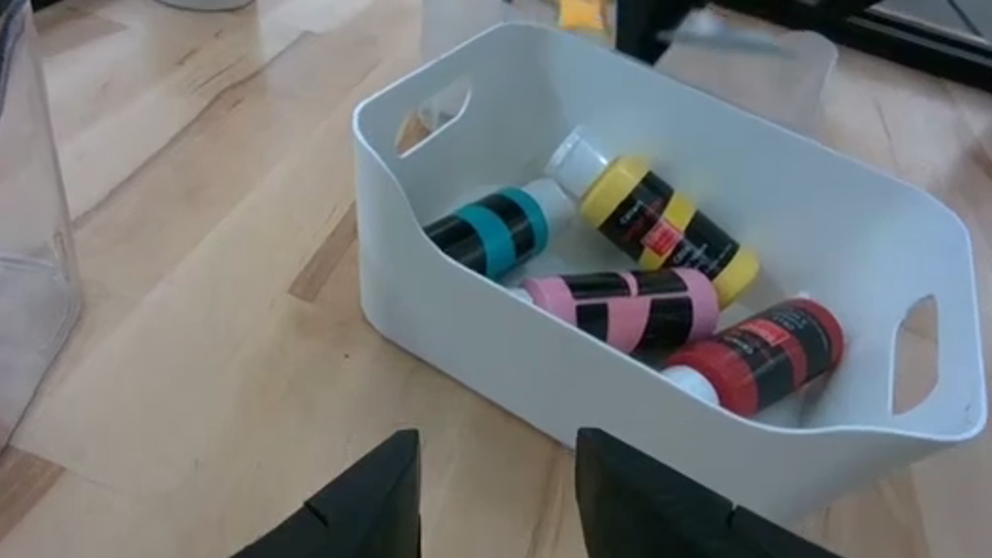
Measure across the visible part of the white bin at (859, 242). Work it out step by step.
True span ≈ 18.0 cm
Edges: (357, 143), (984, 424)
Span in the image = √((984 - 357)² + (424 - 143)²) = 687 px
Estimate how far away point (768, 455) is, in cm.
16.7
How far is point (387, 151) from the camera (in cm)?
21.7
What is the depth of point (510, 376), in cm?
20.7
